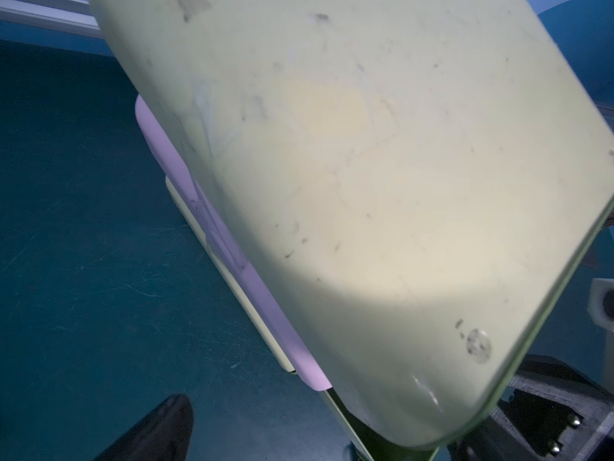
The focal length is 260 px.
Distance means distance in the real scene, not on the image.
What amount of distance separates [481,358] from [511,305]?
0.02 m

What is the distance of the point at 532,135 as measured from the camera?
10.8 centimetres

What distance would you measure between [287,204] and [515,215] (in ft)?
0.28

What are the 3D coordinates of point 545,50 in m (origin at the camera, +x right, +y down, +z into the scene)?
(0.119, -0.084, 0.128)

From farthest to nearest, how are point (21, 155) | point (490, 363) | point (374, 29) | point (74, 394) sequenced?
point (21, 155)
point (74, 394)
point (374, 29)
point (490, 363)

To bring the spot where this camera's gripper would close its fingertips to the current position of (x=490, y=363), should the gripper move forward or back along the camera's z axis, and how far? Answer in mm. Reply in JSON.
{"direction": "back", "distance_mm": 19}

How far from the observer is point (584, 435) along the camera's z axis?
0.454 feet

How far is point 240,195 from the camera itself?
8.1cm

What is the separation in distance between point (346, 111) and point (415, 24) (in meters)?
0.05

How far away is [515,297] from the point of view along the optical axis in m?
0.08

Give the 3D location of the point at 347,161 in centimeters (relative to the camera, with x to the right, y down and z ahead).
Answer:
(1.3, -2.0, 8.0)

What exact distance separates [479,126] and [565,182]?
0.158 feet

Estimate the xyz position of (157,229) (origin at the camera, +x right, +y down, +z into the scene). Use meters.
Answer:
(-0.154, 0.000, 0.275)

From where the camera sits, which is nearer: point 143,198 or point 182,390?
point 182,390

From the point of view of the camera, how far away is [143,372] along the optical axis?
0.23 meters

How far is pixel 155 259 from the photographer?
0.872 ft

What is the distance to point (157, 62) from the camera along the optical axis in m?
0.09

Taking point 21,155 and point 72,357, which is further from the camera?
point 21,155

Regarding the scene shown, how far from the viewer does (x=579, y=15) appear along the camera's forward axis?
1.089 ft

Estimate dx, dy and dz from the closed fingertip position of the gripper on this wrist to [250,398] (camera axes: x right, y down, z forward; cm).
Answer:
(-6.0, 9.9, 15.6)

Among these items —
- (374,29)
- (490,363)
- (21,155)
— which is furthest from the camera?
(21,155)

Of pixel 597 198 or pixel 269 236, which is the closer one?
pixel 269 236

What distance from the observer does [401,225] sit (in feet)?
0.26

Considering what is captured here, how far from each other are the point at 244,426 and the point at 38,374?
6.97 inches

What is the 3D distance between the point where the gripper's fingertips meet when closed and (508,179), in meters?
0.10

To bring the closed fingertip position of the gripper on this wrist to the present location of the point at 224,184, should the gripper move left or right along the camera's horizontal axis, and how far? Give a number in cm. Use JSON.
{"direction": "left", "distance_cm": 3.0}

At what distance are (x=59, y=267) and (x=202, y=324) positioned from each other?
13.5 cm
